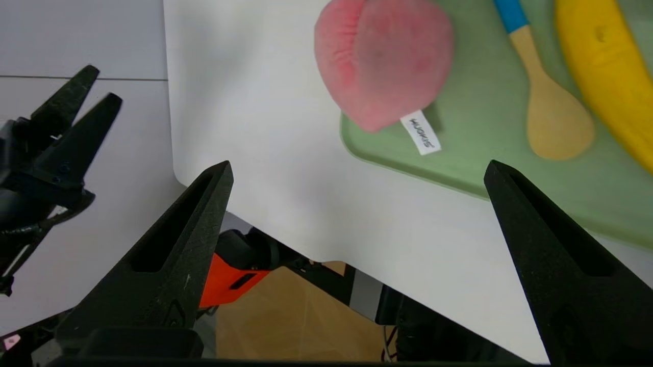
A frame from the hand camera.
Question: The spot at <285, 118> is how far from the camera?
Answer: 44.7 cm

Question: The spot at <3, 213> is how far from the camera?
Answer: 23.7 cm

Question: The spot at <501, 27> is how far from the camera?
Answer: 26.3 cm

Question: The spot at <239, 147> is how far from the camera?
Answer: 52.6 cm

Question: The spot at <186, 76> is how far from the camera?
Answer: 58.5 cm

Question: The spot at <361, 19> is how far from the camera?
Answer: 25.1 cm

